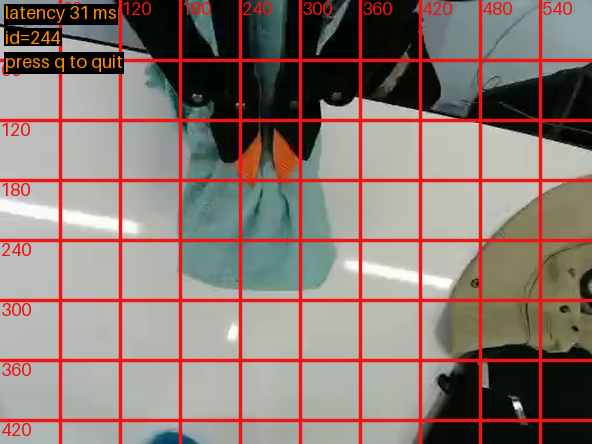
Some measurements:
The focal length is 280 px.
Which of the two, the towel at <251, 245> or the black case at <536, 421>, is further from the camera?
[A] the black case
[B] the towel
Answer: A
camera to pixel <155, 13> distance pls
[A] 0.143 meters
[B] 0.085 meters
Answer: B
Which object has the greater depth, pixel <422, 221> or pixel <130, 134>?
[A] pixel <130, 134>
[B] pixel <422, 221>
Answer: B
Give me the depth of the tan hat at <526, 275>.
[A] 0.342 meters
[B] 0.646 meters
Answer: A
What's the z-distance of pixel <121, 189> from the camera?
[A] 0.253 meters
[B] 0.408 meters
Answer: A
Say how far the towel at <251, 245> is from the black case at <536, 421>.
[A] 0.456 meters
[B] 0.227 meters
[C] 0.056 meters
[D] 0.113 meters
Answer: A
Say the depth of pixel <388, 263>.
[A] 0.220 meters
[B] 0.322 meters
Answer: B
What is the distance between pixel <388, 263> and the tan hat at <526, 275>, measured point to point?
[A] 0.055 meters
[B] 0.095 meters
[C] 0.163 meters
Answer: C
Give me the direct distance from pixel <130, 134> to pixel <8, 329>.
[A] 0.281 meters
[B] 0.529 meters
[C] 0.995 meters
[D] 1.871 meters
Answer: A
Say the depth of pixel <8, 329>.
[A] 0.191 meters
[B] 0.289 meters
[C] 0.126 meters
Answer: B
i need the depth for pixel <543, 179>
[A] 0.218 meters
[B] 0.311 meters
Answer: B
